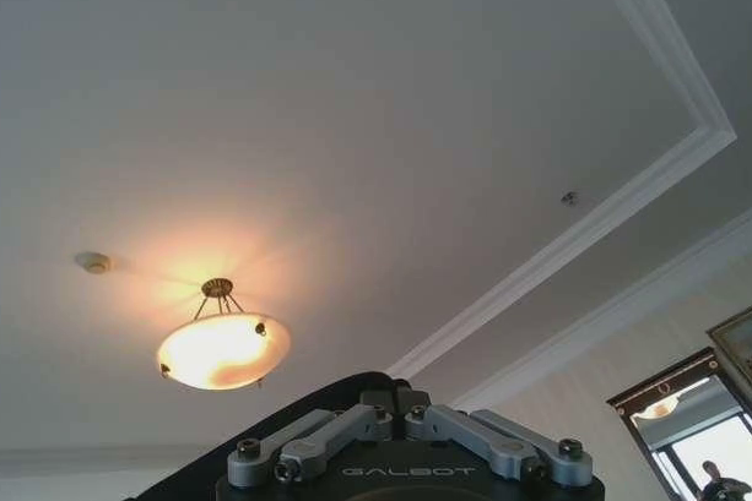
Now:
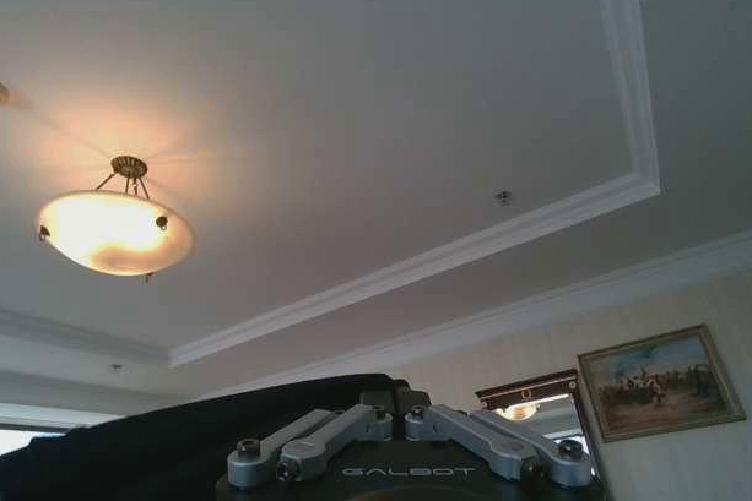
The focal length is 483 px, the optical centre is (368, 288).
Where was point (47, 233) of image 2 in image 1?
[167, 369]
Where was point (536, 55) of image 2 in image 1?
[558, 57]
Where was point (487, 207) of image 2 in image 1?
[556, 213]
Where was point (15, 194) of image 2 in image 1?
[131, 342]
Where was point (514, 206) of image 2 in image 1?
[583, 202]
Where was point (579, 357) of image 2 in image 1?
[709, 332]
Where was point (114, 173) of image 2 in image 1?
[206, 297]
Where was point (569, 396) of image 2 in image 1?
[713, 377]
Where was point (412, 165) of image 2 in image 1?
[470, 200]
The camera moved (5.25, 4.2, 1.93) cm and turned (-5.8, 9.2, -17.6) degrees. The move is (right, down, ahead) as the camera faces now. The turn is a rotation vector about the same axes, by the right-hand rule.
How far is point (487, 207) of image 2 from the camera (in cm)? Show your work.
Same point in image 1: (556, 213)
Lens distortion: small
Corrected for the turn = (556, 213) rotated by (5.8, -9.2, 17.6) degrees = (495, 215)
Parallax in x = 495 - 487 = 8 px, too small to triangulate
Depth by eye: about 270.0 cm
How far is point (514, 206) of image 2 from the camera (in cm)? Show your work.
Same point in image 1: (583, 202)
Lens distortion: small
Corrected for the turn = (583, 202) rotated by (5.8, -9.2, 17.6) degrees = (521, 213)
Parallax in x = 521 - 514 = 7 px, too small to triangulate
Depth by eye: about 271.6 cm
